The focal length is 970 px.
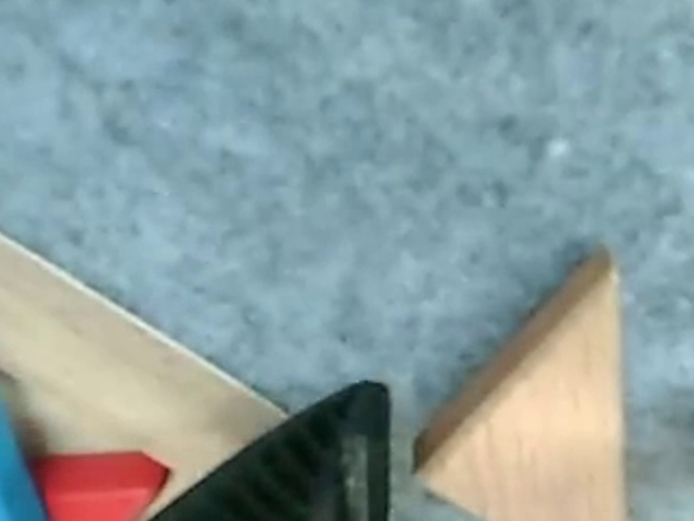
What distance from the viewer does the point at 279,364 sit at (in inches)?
4.81

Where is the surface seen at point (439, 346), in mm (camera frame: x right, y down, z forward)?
(11, 11, 118)

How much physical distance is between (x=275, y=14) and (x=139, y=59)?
0.62 inches

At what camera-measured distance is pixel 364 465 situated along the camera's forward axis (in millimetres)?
108

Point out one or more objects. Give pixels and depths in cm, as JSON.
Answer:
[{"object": "plain wooden triangle", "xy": [548, 431], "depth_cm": 11.0}]

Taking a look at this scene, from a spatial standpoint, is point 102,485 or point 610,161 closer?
point 610,161

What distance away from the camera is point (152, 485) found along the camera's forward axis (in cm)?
12.4

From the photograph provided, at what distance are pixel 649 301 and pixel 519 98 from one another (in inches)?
1.16

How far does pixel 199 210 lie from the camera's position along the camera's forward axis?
0.373 ft

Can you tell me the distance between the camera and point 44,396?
0.405 feet

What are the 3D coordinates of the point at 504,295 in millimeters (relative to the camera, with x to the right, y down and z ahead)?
(19, 4, 113)

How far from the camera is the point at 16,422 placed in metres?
0.13

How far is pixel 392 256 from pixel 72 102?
3.9cm

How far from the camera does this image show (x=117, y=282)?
0.392 feet

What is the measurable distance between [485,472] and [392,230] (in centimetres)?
3.0

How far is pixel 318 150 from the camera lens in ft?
0.35

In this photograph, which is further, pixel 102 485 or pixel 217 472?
pixel 102 485
